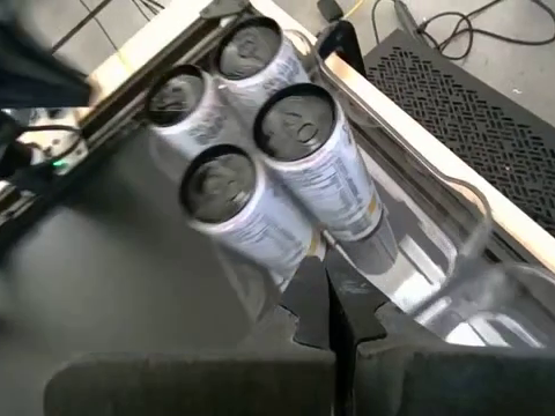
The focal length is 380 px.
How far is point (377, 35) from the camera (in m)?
1.49
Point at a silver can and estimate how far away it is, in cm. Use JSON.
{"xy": [257, 64], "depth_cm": 26.0}
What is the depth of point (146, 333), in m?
0.40
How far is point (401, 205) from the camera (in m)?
0.34
